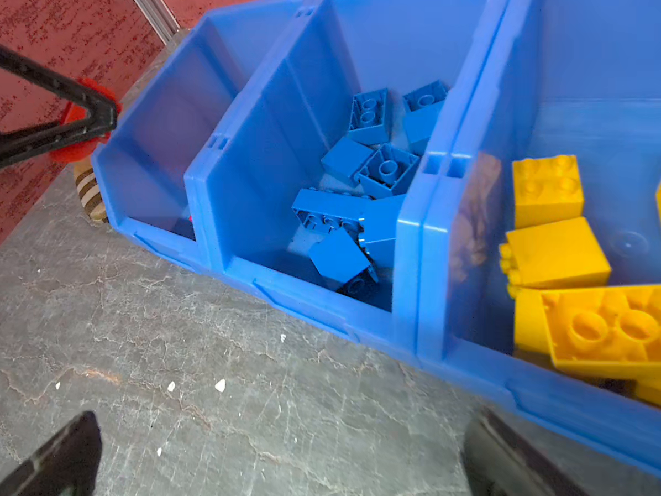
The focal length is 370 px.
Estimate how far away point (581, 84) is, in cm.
25.3
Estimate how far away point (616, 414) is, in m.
0.142
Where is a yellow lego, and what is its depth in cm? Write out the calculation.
Position in the image: (550, 198)
Endpoints: (544, 158), (550, 222)
Size in pixels = √((550 − 544)² + (222 − 158)²) = 64 px
Actual size ≈ 3.6 cm
Depth = focal length × actual size / size in pixels = 370 × 3.6 / 64 = 20.8 cm
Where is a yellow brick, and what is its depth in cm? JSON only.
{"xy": [550, 255], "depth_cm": 19.9}
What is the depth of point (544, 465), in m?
0.073
